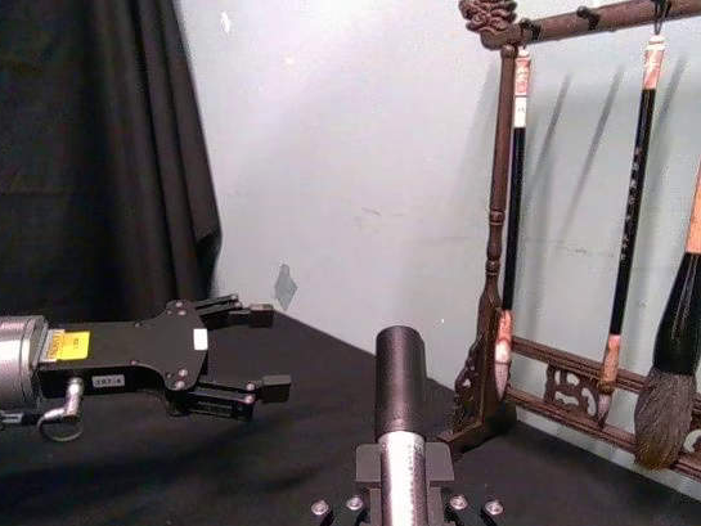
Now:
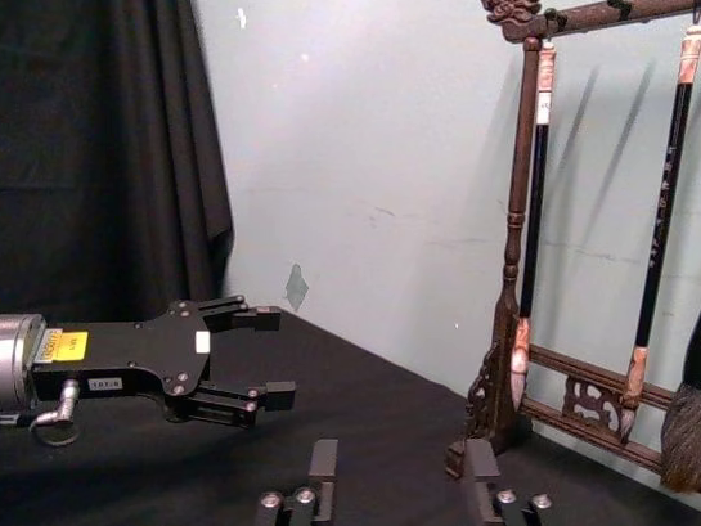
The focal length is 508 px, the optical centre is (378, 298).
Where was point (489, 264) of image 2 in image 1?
[472, 260]
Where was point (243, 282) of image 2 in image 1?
[231, 283]
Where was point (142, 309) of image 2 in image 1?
[132, 311]
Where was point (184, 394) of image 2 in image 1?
[185, 388]
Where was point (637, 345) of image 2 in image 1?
[611, 333]
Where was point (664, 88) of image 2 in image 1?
[631, 93]
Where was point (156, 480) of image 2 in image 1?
[155, 475]
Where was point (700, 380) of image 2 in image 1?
[668, 364]
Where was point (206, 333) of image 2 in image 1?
[203, 331]
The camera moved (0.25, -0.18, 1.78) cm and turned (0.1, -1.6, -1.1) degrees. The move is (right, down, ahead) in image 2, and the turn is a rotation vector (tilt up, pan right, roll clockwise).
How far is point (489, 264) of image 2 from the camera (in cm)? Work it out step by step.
In image 1: (472, 260)
Lens distortion: small
Without the rotation = (472, 260) rotated by (-0.1, 1.6, 1.1) degrees = (487, 263)
Disparity in x = 487 − 489 = -2 px, too small to triangulate
Estimated depth ≈ 48.7 cm
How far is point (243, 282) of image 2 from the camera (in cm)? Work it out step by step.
In image 1: (231, 283)
Lens distortion: small
Without the rotation = (231, 283) rotated by (-0.1, 1.6, 1.1) degrees = (247, 281)
Disparity in x = 247 − 243 = 4 px, too small to triangulate
Estimated depth ≈ 93.9 cm
